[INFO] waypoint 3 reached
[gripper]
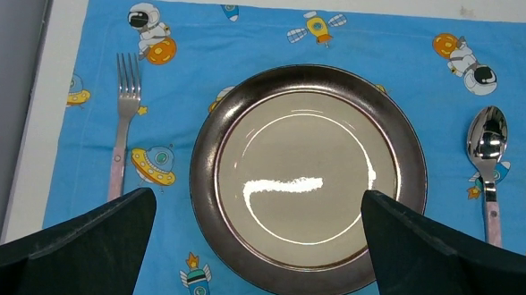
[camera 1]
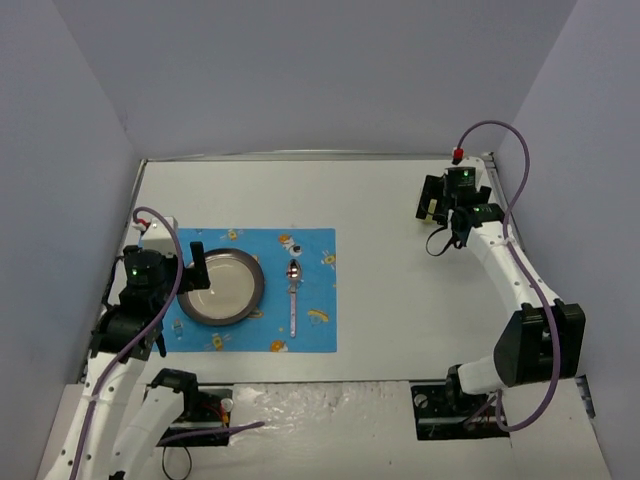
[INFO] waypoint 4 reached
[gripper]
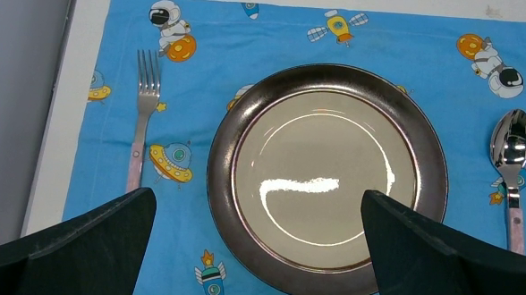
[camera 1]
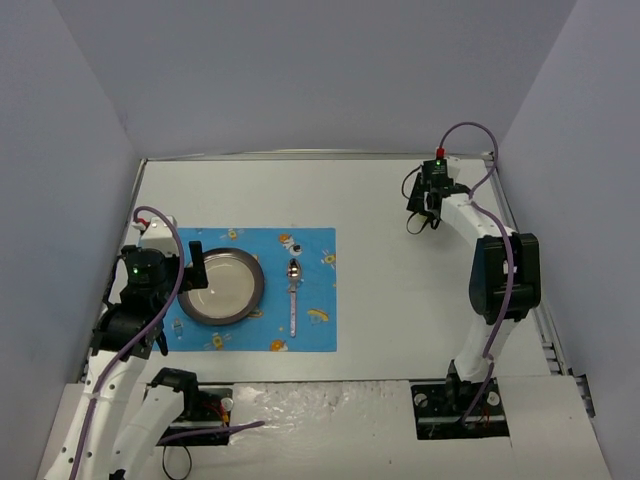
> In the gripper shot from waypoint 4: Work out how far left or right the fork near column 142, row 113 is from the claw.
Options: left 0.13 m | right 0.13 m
left 0.13 m
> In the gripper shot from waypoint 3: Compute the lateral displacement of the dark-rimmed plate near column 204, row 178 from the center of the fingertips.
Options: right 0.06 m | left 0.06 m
left 0.06 m
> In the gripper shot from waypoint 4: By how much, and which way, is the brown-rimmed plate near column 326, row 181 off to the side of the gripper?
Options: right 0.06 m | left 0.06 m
right 0.06 m
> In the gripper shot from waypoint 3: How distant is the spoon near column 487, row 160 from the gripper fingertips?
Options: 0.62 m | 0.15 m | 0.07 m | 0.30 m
0.30 m
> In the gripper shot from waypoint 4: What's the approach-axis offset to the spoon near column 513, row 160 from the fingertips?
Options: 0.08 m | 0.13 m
0.13 m
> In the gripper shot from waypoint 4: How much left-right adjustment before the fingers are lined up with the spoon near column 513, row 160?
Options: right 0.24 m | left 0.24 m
right 0.24 m
